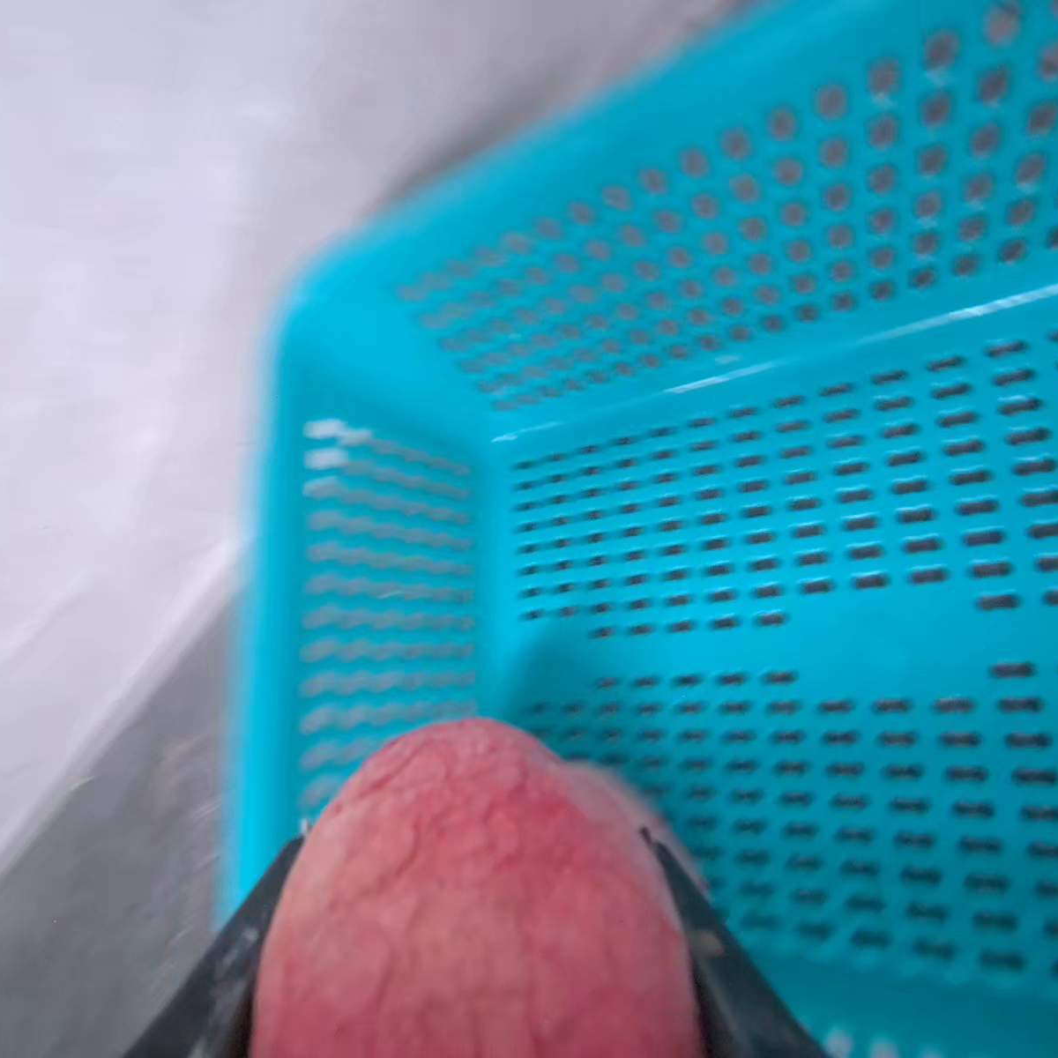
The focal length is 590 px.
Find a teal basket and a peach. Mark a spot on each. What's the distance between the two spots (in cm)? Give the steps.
Teal basket: at (820, 428), depth ~ 20.7 cm
Peach: at (473, 927), depth ~ 6.1 cm
Difference across the image ~ 13.8 cm
Depth difference = 20.7 - 6.1 = 14.6 cm
Total distance = sqrt(difference across the image**2 + depth difference**2) = sqrt(13.8**2 + 14.6**2) = 20.1 cm
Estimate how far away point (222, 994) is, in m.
0.06
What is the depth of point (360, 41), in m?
0.22
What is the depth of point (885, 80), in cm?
13.6
